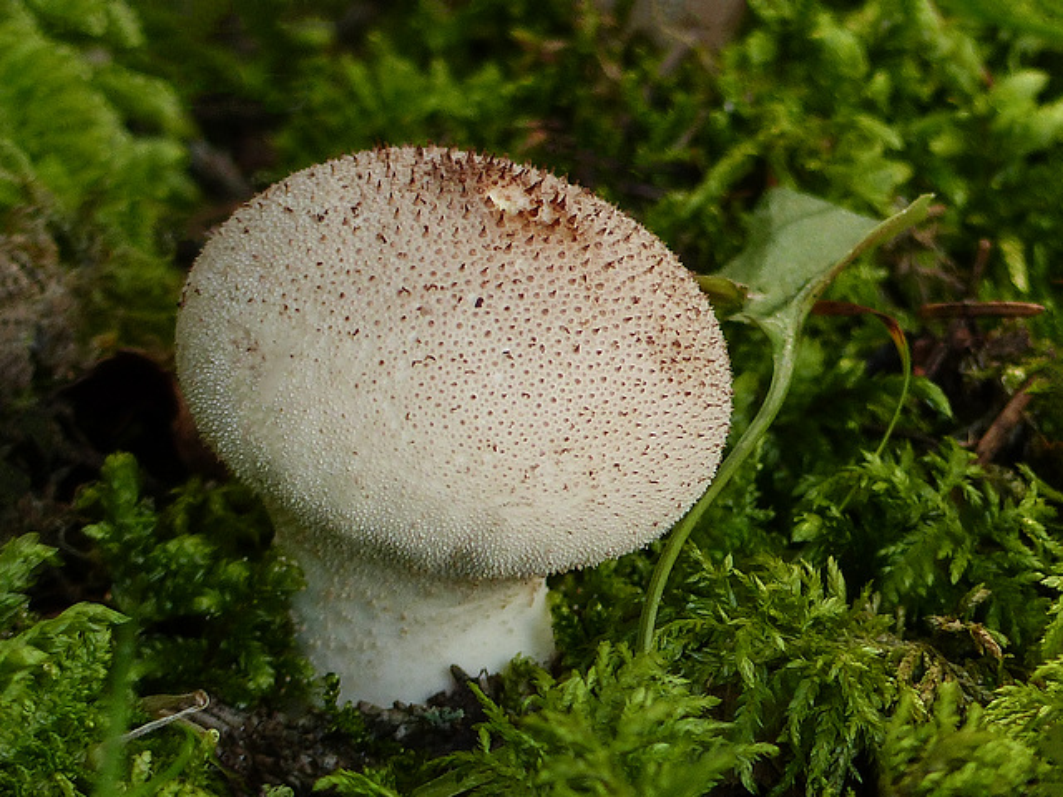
Depth estimate for the small green shoot, please.
A: 6 cm
B: 51 cm
C: 24 cm
D: 12 cm
D
